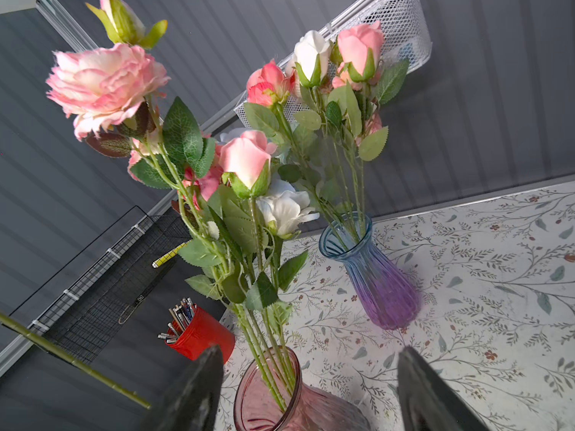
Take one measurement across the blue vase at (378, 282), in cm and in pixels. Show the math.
Real span: about 22.7 cm
Edge pixels: (336, 222), (408, 325)
Span in pixels = sqrt((408 - 336)^2 + (325 - 222)^2) = 126 px
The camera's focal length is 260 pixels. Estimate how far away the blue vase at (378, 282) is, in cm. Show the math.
Depth = focal length * real span / span in pixels = 260 * 22.7 / 126 = 46.8 cm
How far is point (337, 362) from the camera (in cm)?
52.0
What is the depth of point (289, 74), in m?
0.414
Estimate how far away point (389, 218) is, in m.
0.747
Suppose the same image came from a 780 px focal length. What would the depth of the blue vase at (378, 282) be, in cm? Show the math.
Depth = focal length * real span / span in pixels = 780 * 22.7 / 126 = 140.5 cm
